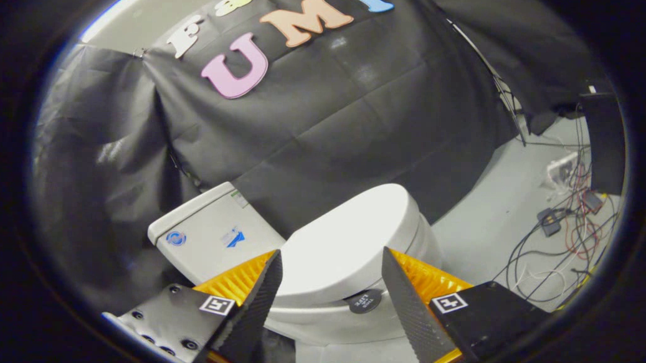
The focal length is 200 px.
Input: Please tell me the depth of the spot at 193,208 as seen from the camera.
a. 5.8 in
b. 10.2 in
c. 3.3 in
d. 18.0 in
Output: d
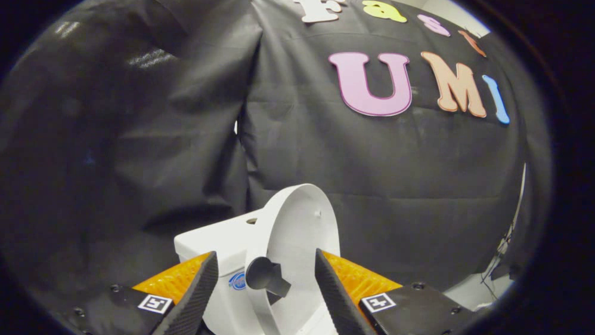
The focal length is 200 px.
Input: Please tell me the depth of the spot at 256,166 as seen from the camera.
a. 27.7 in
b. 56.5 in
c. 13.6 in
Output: a
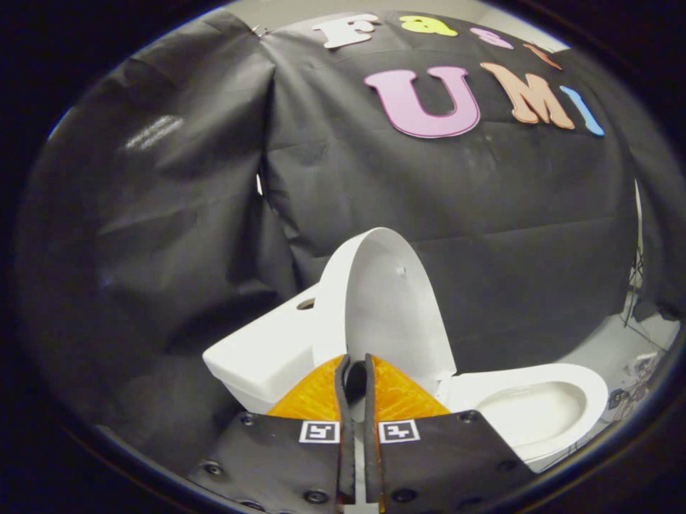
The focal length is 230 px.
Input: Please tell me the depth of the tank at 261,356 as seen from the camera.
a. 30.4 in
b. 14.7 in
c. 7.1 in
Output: c
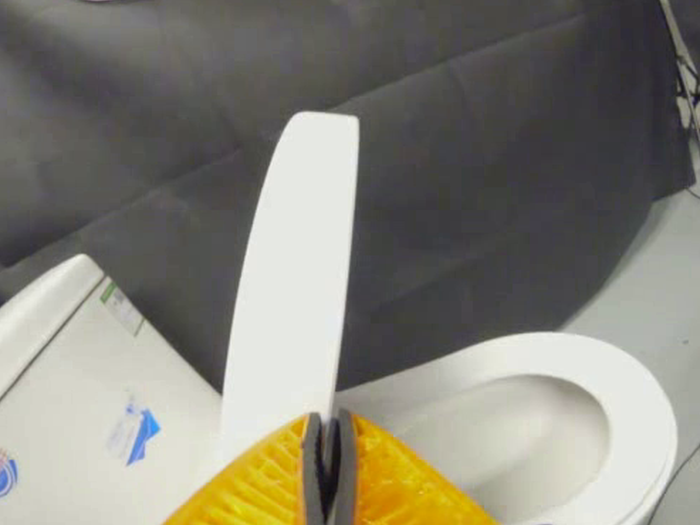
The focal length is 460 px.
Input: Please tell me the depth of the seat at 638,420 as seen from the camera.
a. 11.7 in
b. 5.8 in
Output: a
